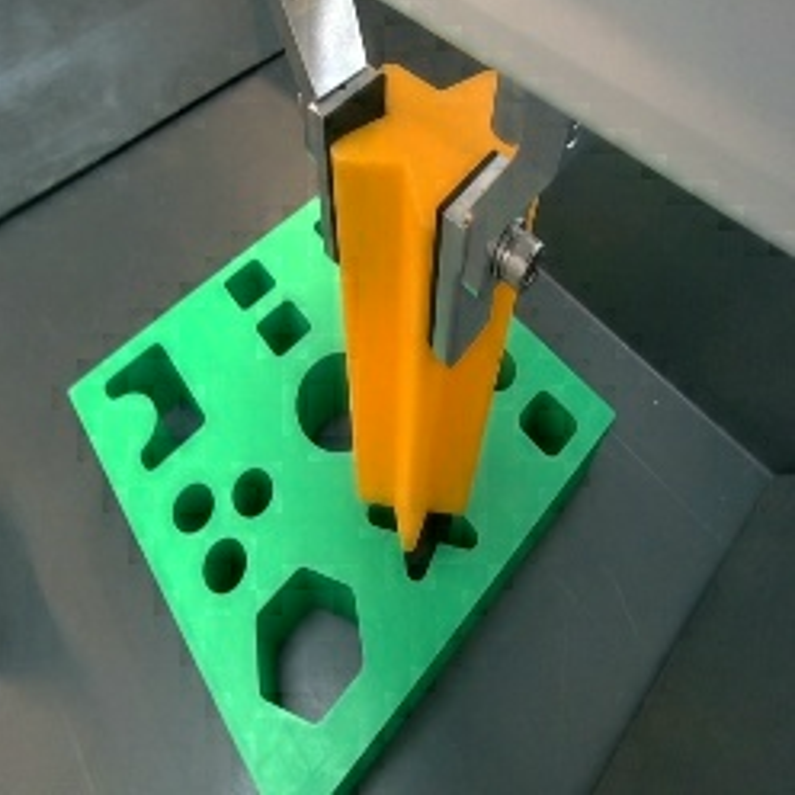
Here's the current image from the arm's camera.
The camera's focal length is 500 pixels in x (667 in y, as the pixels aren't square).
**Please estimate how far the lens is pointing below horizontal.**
56°

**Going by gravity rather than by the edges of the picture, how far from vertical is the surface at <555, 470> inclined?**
88°

